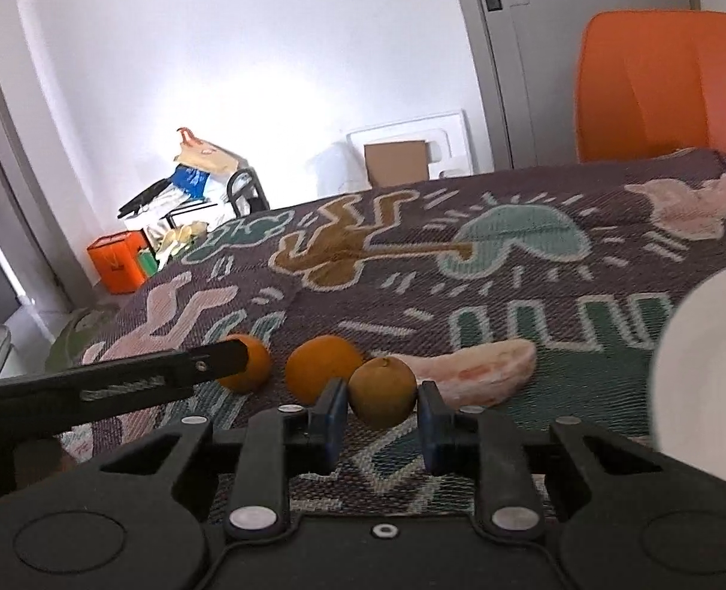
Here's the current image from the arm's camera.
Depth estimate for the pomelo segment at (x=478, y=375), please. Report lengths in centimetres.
About 20.6 centimetres.
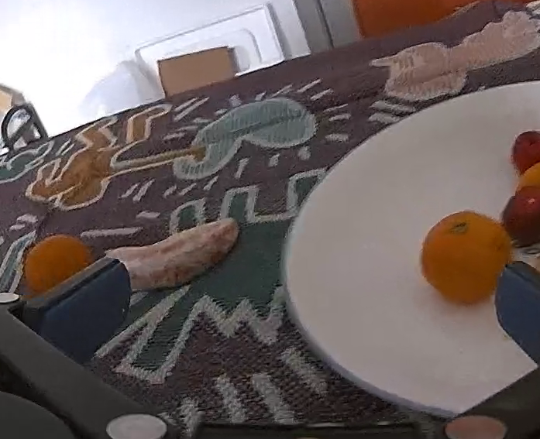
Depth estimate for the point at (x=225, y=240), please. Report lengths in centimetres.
About 32.0 centimetres.
